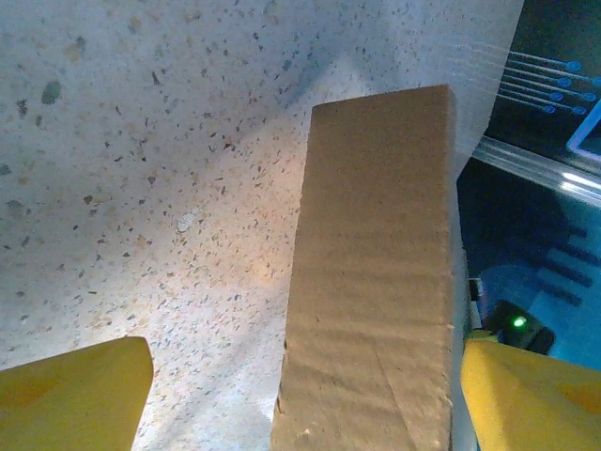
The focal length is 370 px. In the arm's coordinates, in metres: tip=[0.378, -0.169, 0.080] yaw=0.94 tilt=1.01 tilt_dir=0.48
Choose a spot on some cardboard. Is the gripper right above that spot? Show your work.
Cardboard: at (366, 384)
Going straight down, the gripper lands at: (136, 240)
Offset right in the picture ~ 0.010 m
Offset up in the picture ~ -0.021 m
Picture right, in the arm's axes = (cos(yaw), sin(yaw)) = (cos(0.94), sin(0.94)) = (0.590, 0.808)
Picture up, in the arm's axes = (-sin(yaw), cos(yaw)) = (-0.808, 0.590)
Move = offset right * picture right + offset up * picture up = 0.010 * (0.590, 0.808) + (-0.021) * (-0.808, 0.590) = (0.023, -0.004) m
Target = tip + move = (0.378, -0.169) + (0.023, -0.004) = (0.401, -0.173) m
Distance to move = sqrt(0.023**2 + (-0.004)**2) = 0.023 m
Lined up (within 0.02 m)? 0.023 >= 0.02, so no
